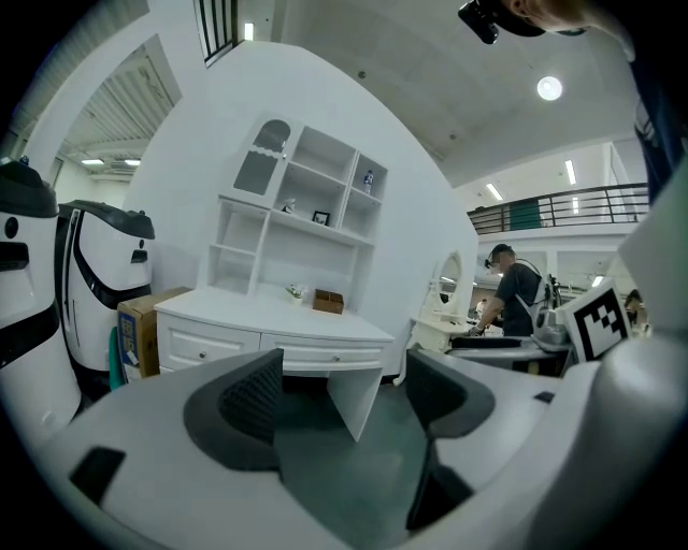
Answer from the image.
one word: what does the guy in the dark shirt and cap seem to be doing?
Working

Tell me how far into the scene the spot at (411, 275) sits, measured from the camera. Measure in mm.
1521

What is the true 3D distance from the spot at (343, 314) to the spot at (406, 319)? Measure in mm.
824

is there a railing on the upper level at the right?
Yes, there's a dark railing.

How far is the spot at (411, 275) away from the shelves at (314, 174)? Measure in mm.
1214

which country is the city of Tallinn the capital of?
Estonia

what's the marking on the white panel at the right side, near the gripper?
It has a black and white blocky square marker, like a fiducial tag.

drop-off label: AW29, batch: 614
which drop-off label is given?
AW29

